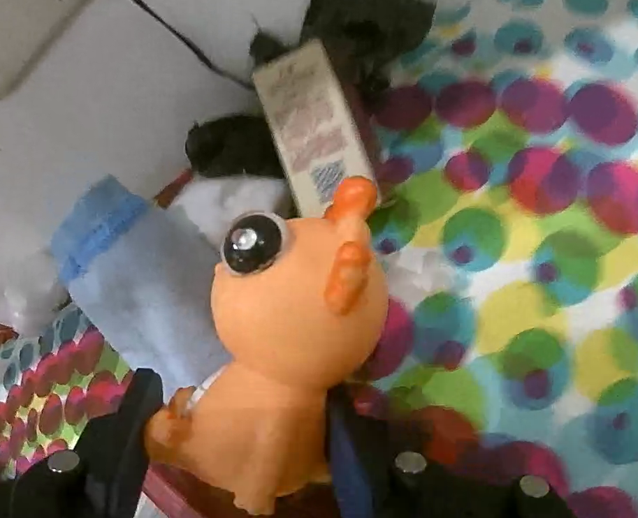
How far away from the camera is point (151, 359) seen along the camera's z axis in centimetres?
14.2

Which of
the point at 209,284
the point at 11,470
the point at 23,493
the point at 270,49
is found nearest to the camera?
the point at 23,493

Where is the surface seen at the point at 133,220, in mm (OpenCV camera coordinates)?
(-58, -12, 126)

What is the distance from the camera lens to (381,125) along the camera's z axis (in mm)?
184

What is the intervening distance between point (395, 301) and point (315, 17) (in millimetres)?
135

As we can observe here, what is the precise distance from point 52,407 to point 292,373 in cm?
21.3

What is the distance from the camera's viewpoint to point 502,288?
12.9cm

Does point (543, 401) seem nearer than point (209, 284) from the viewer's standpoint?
Yes

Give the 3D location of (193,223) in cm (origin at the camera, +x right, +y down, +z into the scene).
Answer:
(-4.4, -1.3, 14.5)

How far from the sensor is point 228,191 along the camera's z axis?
0.150 meters

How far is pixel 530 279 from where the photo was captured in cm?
12.5

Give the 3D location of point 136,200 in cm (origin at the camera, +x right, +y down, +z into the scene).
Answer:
(-5.8, -1.9, 12.8)

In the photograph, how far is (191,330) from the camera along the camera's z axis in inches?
5.42

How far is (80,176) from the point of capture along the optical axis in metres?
0.225

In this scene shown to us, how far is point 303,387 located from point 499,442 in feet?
0.211

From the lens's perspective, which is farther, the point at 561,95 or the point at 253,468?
the point at 561,95

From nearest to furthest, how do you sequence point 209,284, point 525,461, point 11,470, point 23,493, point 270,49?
point 23,493 < point 525,461 < point 209,284 < point 270,49 < point 11,470

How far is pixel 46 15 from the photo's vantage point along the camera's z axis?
0.141 m

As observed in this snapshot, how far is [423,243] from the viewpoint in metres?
0.150

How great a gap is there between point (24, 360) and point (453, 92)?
12.80 inches

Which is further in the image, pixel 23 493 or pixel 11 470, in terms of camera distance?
pixel 11 470

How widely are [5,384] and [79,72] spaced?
0.248 meters

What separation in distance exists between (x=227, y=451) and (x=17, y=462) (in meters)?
0.243
